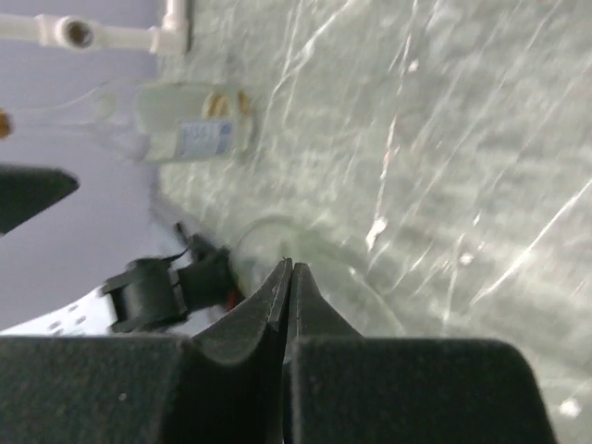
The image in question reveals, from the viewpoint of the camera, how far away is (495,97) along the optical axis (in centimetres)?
24.5

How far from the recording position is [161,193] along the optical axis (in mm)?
737

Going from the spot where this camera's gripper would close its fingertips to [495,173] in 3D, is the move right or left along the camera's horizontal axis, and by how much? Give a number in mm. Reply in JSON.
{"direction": "right", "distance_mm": 129}

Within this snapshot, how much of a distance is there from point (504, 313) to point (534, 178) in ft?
0.30

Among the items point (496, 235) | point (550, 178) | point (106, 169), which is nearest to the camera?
point (550, 178)

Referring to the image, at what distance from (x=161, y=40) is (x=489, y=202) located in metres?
0.47

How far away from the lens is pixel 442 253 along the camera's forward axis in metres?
0.29

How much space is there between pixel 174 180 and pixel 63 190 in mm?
467

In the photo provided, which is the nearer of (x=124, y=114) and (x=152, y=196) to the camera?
(x=124, y=114)

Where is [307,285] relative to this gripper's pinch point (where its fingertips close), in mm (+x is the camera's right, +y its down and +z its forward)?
(5, 0, -34)

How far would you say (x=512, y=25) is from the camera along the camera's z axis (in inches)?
9.06

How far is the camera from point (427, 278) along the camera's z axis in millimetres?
305

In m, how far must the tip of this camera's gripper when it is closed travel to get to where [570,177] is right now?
0.17

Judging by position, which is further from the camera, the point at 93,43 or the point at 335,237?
the point at 93,43

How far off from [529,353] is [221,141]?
0.35 m

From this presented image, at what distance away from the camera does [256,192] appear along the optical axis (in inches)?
18.95

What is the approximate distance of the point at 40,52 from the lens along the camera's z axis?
58.2 cm

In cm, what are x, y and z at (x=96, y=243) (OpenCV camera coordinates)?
(-36.2, 3.9, 73.7)

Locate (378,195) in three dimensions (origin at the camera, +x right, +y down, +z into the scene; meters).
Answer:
(0.069, -0.022, 0.331)

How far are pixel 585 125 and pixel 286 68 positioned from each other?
275 mm

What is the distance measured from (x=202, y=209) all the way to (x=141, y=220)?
0.743 ft

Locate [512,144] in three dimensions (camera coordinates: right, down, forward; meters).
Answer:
(0.133, -0.047, 0.240)

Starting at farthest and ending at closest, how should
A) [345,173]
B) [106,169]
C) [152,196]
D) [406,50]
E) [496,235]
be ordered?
1. [152,196]
2. [106,169]
3. [345,173]
4. [406,50]
5. [496,235]

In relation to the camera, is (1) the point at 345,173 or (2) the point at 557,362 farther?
(1) the point at 345,173

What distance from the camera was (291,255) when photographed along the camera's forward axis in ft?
1.42

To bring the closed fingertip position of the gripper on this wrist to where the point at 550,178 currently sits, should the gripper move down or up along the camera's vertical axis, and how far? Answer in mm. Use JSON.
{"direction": "up", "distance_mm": 43}

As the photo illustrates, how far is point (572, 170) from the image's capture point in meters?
0.22
